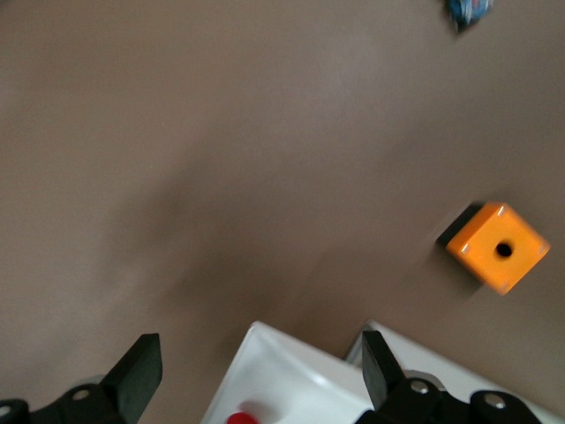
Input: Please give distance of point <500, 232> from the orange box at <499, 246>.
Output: About 19 millimetres apart.
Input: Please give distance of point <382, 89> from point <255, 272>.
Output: About 290 millimetres apart.
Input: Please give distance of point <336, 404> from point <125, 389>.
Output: About 240 millimetres apart.
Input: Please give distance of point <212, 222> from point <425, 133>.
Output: About 301 millimetres apart.
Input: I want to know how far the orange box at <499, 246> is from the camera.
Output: About 399 millimetres from the camera.
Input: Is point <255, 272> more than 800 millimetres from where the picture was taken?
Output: no
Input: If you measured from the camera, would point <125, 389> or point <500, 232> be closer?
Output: Point <125, 389> is closer.
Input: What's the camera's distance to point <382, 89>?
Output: Depth: 434 millimetres.
